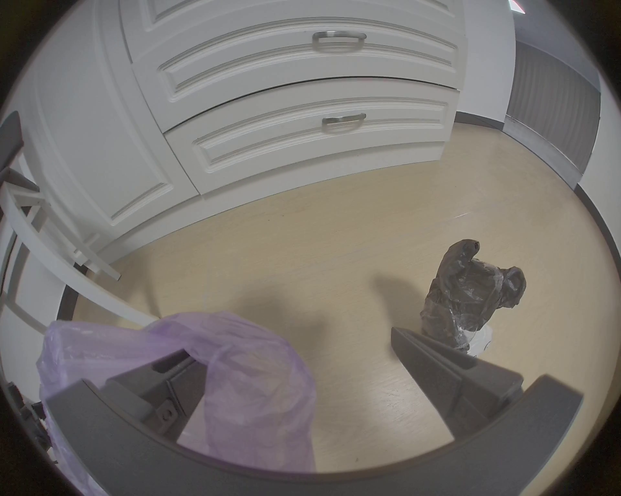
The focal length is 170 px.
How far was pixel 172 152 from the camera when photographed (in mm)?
280

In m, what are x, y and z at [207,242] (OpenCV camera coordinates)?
(-0.267, -0.017, 0.396)

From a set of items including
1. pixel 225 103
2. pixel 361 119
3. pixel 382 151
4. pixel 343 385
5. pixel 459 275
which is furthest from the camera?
pixel 382 151

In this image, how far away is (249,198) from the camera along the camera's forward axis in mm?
449

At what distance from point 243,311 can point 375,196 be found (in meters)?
0.40

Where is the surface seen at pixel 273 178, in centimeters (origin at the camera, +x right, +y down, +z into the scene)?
(-9.7, -18.7, 42.0)

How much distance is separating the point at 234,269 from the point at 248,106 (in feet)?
1.12

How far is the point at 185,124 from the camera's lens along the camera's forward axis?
246 mm

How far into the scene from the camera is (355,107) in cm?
30.8

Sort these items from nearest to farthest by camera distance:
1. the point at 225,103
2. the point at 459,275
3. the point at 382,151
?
the point at 459,275, the point at 225,103, the point at 382,151

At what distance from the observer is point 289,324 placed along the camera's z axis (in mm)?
255

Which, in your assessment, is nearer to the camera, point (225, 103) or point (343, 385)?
point (343, 385)

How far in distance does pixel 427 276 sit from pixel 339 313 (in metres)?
0.17

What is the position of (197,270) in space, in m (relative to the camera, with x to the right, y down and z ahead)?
(-0.266, 0.051, 0.348)

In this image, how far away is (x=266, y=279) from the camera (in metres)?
0.31

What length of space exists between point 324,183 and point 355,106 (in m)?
0.22

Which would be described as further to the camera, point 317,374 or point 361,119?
point 361,119

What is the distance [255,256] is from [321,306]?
0.570ft

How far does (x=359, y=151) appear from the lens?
1.344 ft

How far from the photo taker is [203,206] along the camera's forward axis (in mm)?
421

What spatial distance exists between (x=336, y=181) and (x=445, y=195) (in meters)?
0.31

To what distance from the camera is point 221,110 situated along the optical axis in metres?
0.25

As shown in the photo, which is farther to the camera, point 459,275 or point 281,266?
point 281,266
